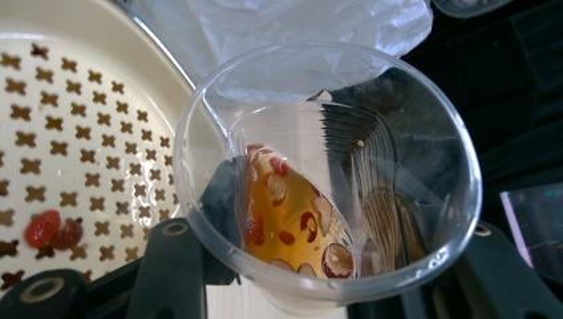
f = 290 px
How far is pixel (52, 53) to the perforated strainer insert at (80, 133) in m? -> 0.038 m
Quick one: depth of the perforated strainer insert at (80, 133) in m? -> 0.130 m
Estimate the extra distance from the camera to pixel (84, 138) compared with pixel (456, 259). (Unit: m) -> 0.068 m
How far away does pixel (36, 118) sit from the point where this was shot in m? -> 0.119 m
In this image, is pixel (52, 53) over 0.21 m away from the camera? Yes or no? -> No
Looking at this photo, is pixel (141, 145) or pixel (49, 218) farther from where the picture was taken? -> Pixel (141, 145)
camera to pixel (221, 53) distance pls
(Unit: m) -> 0.221 m
